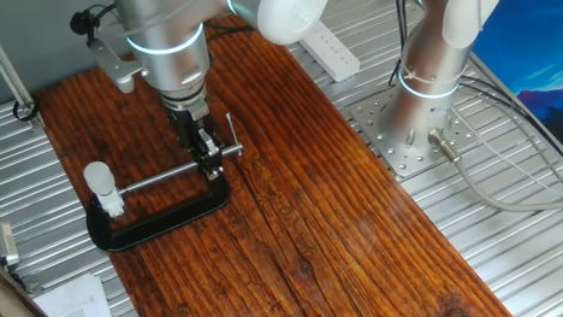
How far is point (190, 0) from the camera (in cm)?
66.1
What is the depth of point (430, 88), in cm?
108.7
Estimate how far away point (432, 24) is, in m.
0.973
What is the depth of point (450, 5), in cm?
90.5
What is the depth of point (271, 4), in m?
0.624
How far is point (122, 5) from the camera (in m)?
0.651
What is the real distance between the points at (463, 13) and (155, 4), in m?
0.522
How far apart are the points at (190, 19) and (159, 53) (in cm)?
6.3
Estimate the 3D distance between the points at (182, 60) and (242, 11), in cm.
11.4
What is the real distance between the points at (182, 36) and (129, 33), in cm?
6.6
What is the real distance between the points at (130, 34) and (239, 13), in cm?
14.1
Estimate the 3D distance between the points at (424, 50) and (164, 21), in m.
0.536
